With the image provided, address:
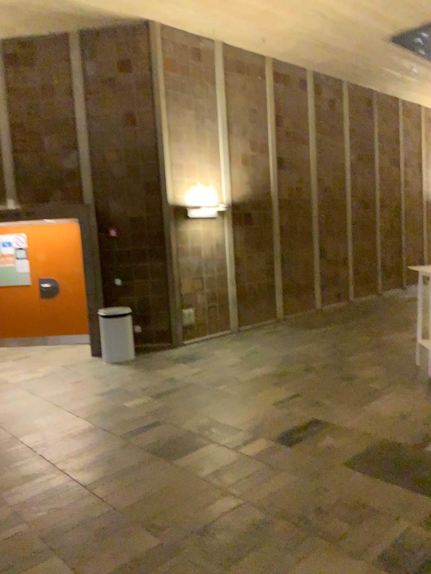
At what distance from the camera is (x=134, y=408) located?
15.0 feet

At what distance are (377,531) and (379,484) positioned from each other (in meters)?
0.49

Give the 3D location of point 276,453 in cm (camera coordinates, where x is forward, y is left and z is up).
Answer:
(353, -46, -127)

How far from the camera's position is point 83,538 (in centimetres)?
268

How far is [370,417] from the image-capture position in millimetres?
4043

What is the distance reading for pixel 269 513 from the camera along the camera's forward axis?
2777 millimetres

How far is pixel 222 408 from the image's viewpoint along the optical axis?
4.50 meters

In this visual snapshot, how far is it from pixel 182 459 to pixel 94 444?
2.65 feet

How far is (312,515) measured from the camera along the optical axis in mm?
2734

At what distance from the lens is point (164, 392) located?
499 cm

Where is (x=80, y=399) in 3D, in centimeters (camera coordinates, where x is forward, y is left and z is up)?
(486, 136, -121)

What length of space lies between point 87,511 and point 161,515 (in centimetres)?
48

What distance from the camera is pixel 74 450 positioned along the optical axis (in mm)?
3754

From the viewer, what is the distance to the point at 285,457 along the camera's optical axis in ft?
11.3

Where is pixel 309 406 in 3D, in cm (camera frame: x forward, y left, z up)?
(443, -88, -116)
